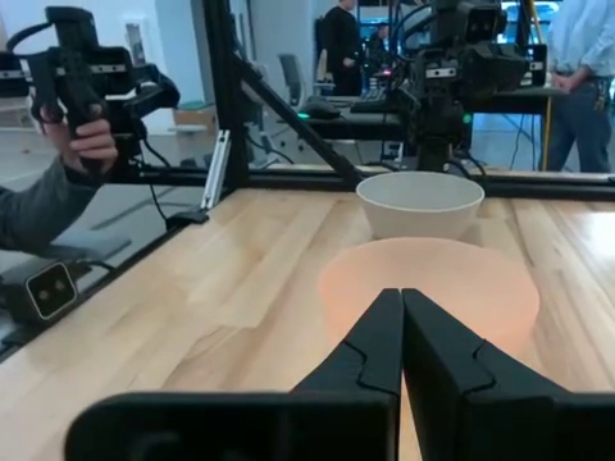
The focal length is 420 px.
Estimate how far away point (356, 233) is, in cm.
58.1
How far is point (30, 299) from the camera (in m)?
0.368
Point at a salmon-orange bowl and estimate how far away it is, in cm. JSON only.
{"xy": [473, 281], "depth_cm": 37.3}
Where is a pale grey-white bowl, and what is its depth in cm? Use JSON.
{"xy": [413, 194], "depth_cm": 60.3}
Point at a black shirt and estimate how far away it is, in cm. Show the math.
Pixel: (341, 36)
Edges: (324, 39), (359, 39)
Apparent span = 359 - 324 = 35 px
True span ≈ 33.1 cm
Distance from the camera = focal length × true span / apparent span = 420 × 33.1 / 35 = 397.2 cm
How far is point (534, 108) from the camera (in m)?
1.109
